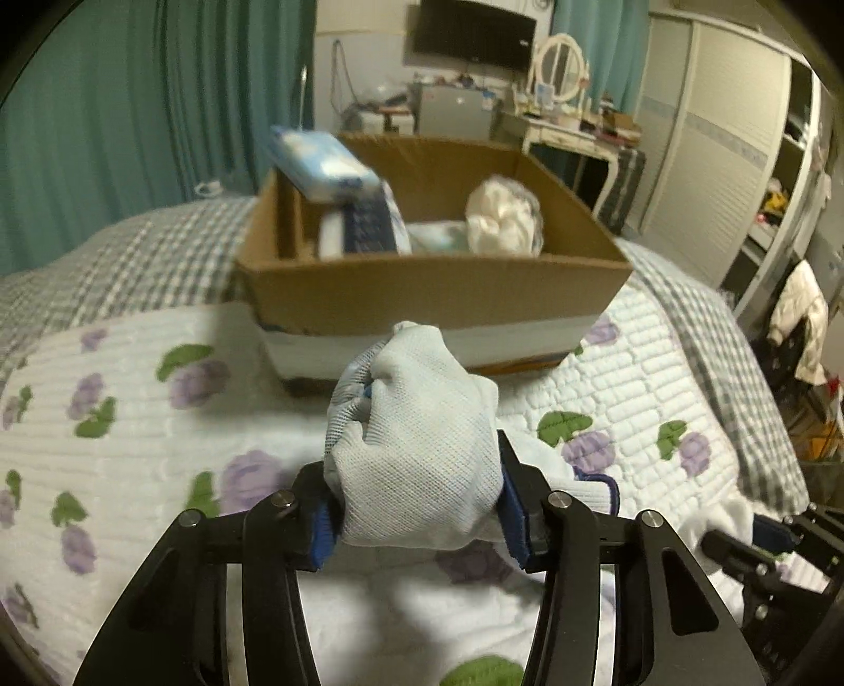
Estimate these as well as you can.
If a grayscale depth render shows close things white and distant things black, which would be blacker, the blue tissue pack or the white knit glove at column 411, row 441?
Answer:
the blue tissue pack
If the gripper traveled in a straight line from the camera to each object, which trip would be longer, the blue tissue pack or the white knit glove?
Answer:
the blue tissue pack
